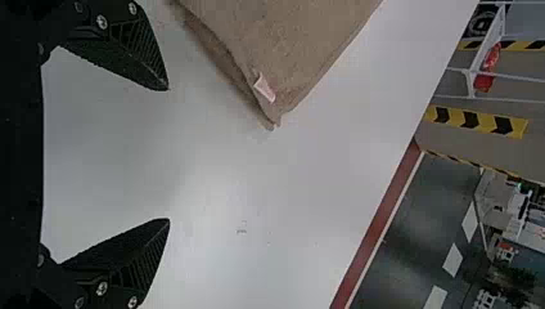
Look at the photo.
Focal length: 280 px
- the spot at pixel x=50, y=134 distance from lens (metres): 0.181
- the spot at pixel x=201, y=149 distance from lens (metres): 0.259
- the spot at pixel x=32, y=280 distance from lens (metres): 0.096
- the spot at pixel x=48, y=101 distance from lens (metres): 0.174
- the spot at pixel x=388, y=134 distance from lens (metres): 0.510
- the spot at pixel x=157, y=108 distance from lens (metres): 0.222
